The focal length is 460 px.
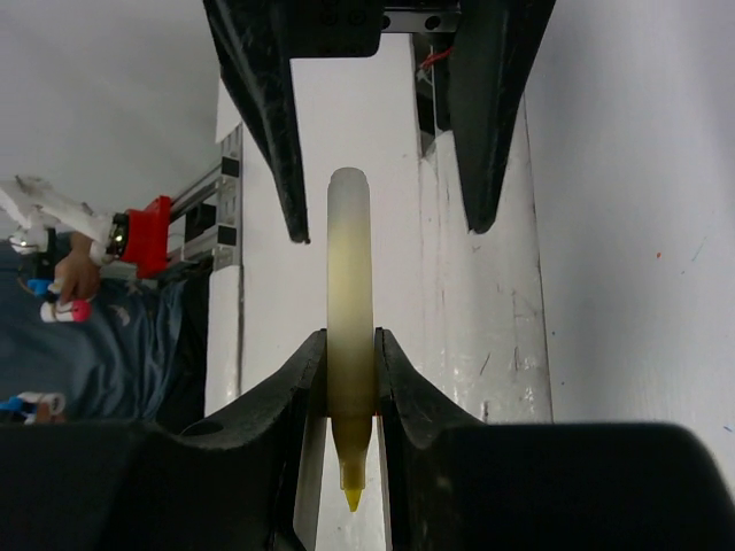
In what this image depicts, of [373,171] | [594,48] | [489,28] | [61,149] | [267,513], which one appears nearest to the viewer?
[267,513]

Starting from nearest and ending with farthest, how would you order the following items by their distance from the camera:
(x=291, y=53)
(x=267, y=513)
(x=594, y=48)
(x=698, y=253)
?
(x=267, y=513), (x=291, y=53), (x=698, y=253), (x=594, y=48)

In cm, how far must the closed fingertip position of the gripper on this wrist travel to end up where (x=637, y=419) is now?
20.6

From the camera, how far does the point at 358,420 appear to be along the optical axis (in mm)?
132

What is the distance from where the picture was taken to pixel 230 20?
118 mm

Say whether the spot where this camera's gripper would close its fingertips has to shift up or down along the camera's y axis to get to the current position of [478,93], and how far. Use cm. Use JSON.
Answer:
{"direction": "up", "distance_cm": 7.9}

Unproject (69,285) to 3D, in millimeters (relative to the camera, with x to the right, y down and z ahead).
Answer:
(-519, 11, 776)

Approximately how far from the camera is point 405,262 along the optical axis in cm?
42.3

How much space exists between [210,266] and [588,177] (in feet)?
2.387

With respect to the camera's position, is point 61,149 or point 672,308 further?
point 61,149

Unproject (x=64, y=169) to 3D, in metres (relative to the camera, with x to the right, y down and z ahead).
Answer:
(-0.829, -0.298, 1.220)

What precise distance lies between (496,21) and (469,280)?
0.252m

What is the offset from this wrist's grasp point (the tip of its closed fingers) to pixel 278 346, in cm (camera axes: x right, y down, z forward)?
(-11.1, 6.7, 42.9)

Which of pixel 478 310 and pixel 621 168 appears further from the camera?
pixel 478 310

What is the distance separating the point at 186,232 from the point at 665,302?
0.788 m

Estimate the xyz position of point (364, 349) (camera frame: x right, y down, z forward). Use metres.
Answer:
(-0.002, 0.022, 0.138)

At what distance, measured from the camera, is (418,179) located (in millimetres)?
422

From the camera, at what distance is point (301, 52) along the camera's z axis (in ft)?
0.582

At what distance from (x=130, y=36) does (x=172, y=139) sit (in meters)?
0.321

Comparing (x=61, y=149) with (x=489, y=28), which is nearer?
(x=489, y=28)

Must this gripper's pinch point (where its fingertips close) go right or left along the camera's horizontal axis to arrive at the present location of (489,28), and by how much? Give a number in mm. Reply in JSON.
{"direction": "right", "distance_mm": 41}

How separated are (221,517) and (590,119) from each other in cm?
32.9

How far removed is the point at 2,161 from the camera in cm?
114.3

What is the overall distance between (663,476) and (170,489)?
0.037 metres

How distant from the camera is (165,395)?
2.959 feet

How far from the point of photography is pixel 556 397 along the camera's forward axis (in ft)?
0.982

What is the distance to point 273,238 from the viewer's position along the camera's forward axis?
2.020 ft
